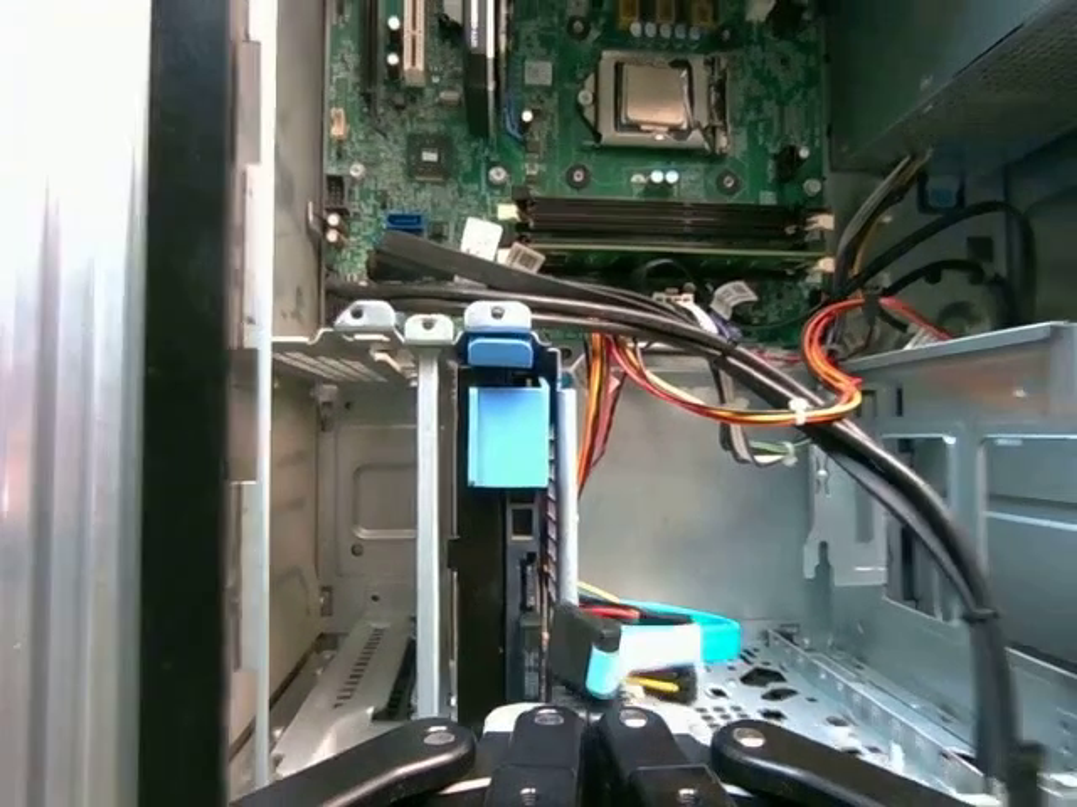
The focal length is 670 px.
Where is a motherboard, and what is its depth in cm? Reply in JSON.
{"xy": [626, 135], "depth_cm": 31.9}
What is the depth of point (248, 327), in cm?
15.9
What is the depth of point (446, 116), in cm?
31.6
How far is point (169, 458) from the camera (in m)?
0.149
